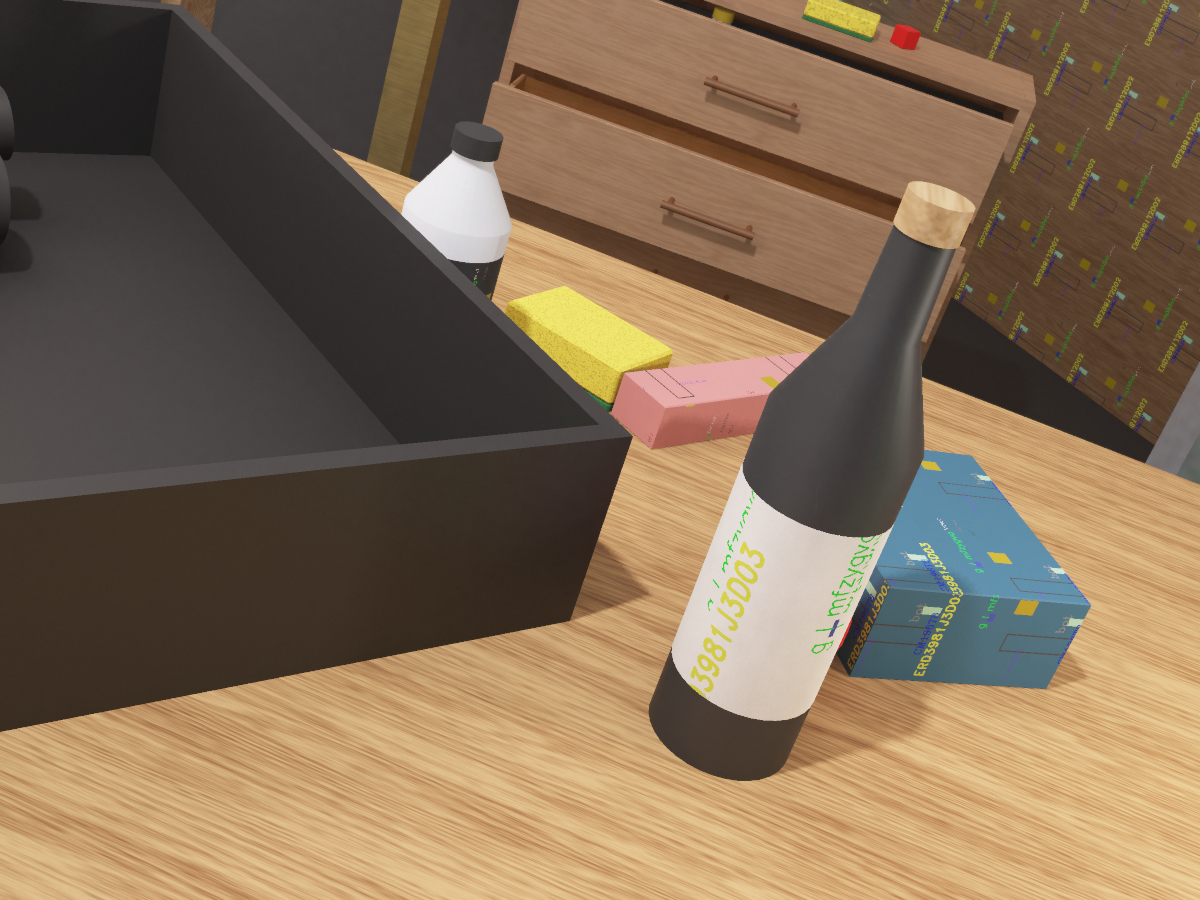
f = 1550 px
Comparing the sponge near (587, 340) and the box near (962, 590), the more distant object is the sponge.
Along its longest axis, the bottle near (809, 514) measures 30.5 cm.
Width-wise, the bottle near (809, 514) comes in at 7.3 cm.
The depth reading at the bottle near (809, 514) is 69.5 cm.
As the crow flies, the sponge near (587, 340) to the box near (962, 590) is 33.3 cm.
